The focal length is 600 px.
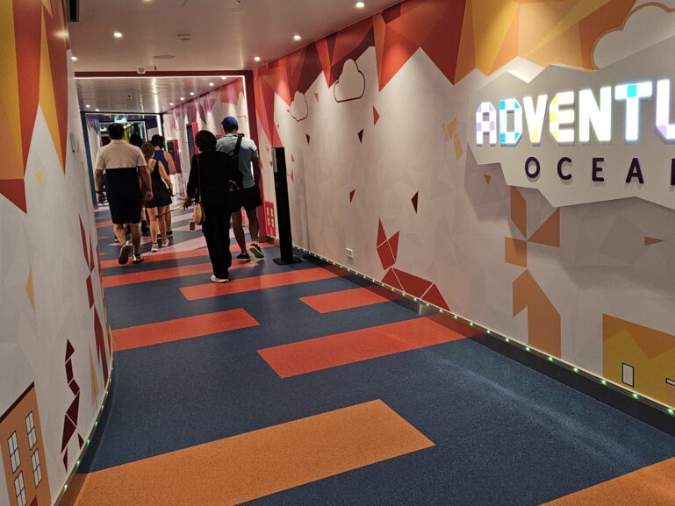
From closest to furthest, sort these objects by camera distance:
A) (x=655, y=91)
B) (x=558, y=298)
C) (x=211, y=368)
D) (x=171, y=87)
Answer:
(x=655, y=91), (x=558, y=298), (x=211, y=368), (x=171, y=87)

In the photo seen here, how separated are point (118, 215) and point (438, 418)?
5.35 meters

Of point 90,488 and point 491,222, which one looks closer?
point 90,488

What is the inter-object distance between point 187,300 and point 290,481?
3556mm

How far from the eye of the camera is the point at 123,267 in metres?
7.82

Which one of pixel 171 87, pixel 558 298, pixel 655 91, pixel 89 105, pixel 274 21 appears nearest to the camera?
pixel 655 91

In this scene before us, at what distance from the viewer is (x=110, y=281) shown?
23.2ft

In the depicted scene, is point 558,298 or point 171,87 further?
point 171,87

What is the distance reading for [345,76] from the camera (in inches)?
241

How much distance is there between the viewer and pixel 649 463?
9.04ft

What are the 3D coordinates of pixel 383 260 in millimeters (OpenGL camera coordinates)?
(454, -76, -5875)

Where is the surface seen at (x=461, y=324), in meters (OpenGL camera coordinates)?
(0.97, -0.56, -4.65)

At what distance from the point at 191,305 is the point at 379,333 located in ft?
6.80

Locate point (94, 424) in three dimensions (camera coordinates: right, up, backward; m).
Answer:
(-1.31, -0.92, -3.28)

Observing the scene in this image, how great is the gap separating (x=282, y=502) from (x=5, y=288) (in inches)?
56.6

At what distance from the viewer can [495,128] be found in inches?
155

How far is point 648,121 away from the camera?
9.26ft

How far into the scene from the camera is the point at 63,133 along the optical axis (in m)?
3.15

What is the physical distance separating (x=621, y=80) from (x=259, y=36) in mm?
4365

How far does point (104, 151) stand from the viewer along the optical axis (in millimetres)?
7046

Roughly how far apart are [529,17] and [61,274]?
9.80ft

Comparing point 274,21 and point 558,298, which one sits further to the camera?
point 274,21

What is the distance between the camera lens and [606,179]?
10.2 feet
